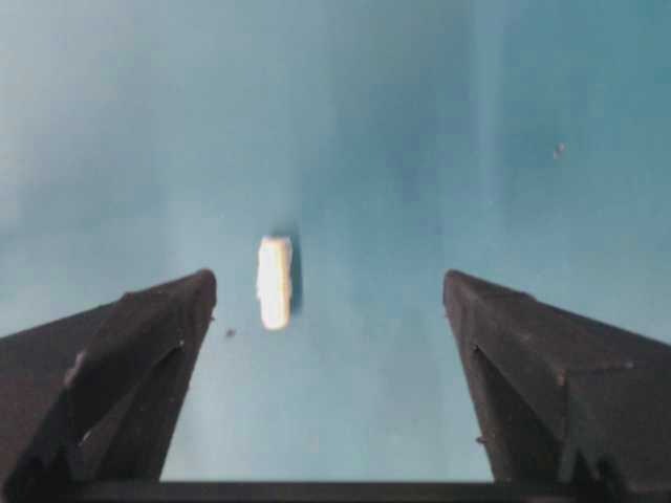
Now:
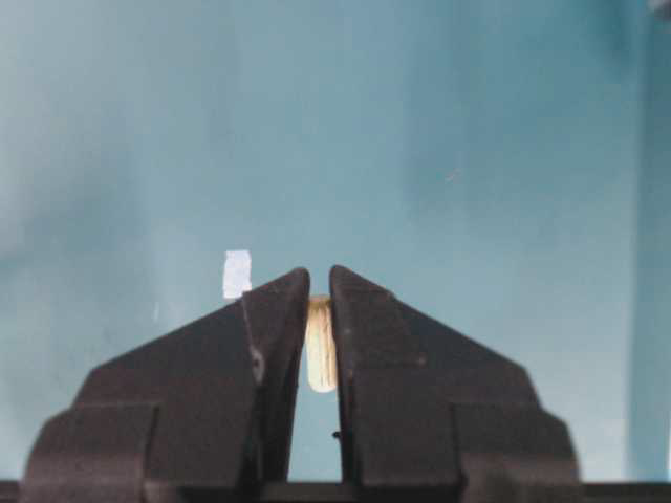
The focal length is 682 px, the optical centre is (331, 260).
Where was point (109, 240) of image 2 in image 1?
[132, 202]
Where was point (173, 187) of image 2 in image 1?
[214, 135]
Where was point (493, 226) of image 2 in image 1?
[632, 203]
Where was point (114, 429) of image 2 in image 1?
on the gripper
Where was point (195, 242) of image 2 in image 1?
[238, 209]
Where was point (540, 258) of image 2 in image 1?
out of view
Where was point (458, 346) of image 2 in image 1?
on the gripper
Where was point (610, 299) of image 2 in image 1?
out of view
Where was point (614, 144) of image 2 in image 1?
out of view
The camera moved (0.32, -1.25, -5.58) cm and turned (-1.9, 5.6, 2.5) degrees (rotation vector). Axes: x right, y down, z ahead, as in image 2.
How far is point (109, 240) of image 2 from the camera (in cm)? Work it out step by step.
In image 1: (132, 202)
Lens distortion: small
Without the rotation = (132, 202) rotated by (1.9, -5.6, -2.5) degrees = (54, 187)
Shift in x = 54 − 109 = -55 px
Pixels from centre = 54 − 331 = -277 px
Depth = (focal length × move right − pixels from centre × move ahead) ÷ shift = (682 × 0.32 − (-277) × (-5.58)) ÷ (-55) = (218.24 − 1545.66) ÷ (-55) = -1327.42 ÷ (-55) = 24.1 cm
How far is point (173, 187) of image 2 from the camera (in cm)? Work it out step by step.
In image 1: (214, 135)
Lens distortion: small
Without the rotation = (214, 135) rotated by (1.9, -5.6, -2.5) degrees = (137, 115)
Shift in y = 115 − 187 = -72 px
Pixels from centre = 115 − 260 = -145 px
Depth = (focal length × move down − pixels from centre × move ahead) ÷ shift = (682 × (-1.25) − (-145) × (-5.58)) ÷ (-72) = (-852.5 − 809.1) ÷ (-72) = -1661.6 ÷ (-72) = 23.1 cm
